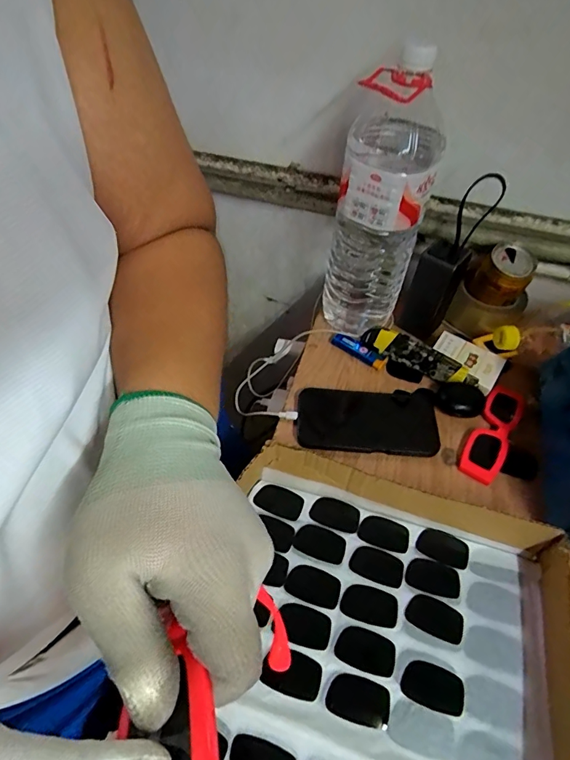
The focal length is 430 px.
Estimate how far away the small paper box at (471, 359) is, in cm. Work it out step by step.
Edge pixels: (437, 338), (497, 379)
Physical size across the view ≈ 9.5 cm
Size in pixels = √((497 − 437)² + (379 − 338)²) = 73 px
Depth = focal length × physical size / size in pixels = 430 × 9.5 / 73 = 56.0 cm
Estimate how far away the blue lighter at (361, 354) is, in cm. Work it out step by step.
Edge pixels: (332, 335), (384, 366)
Physical size across the view ≈ 8.2 cm
Size in pixels = √((384 − 332)² + (366 − 335)²) = 61 px
Depth = focal length × physical size / size in pixels = 430 × 8.2 / 61 = 57.8 cm
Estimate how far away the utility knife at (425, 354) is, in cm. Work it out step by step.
Edge pixels: (364, 333), (478, 382)
Physical size across the view ≈ 16.3 cm
Size in pixels = √((478 − 364)² + (382 − 333)²) = 124 px
Depth = focal length × physical size / size in pixels = 430 × 16.3 / 124 = 56.5 cm
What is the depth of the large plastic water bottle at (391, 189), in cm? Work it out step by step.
Edge pixels: (417, 41), (356, 335)
Physical size across the view ≈ 35.5 cm
Size in pixels = √((417 − 356)² + (335 − 41)²) = 300 px
Depth = focal length × physical size / size in pixels = 430 × 35.5 / 300 = 50.9 cm
